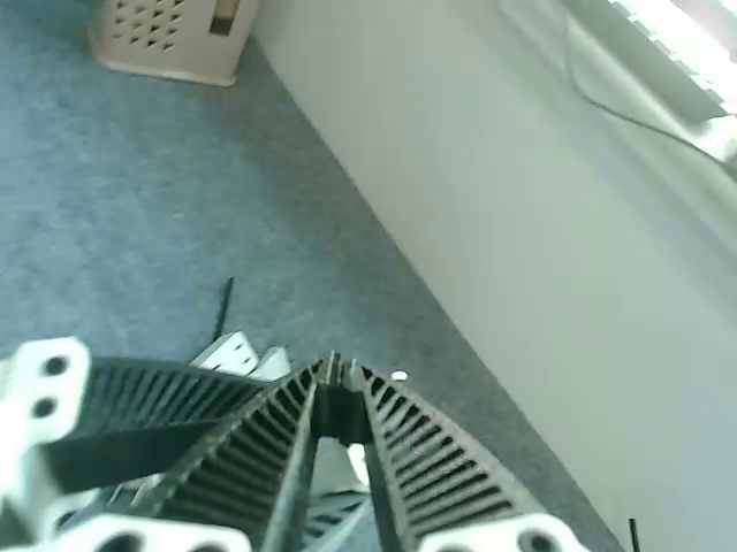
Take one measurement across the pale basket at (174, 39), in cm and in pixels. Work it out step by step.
Real span ≈ 14.7 cm
Edges: (91, 43), (245, 43)
Span in the image = 245 − 91 = 154 px
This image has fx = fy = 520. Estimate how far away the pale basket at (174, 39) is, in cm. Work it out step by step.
Distance from the camera = focal length × real span / span in the image = 520 × 14.7 / 154 = 49.6 cm
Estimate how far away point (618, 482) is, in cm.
45.1
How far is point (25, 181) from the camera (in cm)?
37.8
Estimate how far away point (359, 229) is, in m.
0.535
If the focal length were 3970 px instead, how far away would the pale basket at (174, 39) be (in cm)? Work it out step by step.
Distance from the camera = focal length × real span / span in the image = 3970 × 14.7 / 154 = 379.0 cm
